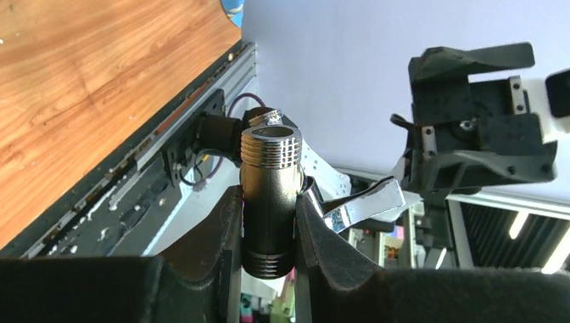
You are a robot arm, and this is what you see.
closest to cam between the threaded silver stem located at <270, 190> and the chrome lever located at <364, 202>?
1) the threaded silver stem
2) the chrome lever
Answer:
1
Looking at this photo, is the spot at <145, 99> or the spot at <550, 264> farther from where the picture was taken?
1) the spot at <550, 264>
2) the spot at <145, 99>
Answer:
1
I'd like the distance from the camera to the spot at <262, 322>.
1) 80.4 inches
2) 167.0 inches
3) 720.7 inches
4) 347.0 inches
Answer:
2
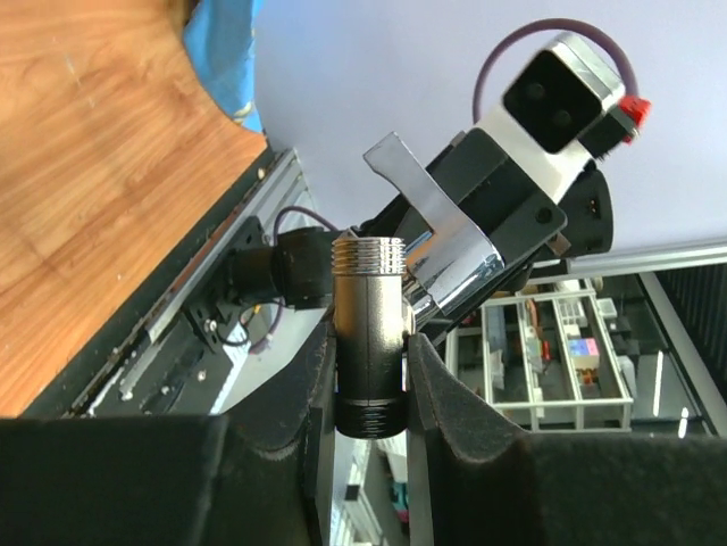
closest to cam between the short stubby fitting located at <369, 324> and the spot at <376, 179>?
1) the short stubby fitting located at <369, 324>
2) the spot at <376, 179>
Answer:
1
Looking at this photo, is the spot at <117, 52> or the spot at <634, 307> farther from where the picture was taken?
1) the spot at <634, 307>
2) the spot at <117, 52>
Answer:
1
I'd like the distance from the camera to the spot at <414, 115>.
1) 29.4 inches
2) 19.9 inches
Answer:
1
